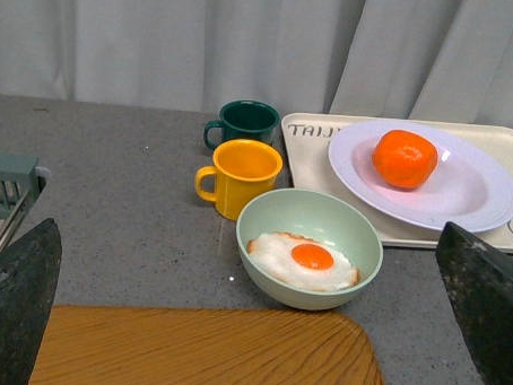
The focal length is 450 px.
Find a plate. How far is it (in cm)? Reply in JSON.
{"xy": [470, 202], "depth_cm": 55.8}
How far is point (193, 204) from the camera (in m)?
0.533
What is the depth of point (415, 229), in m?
0.520
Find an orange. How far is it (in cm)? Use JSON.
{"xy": [405, 158], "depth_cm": 54.1}
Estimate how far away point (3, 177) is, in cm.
57.4
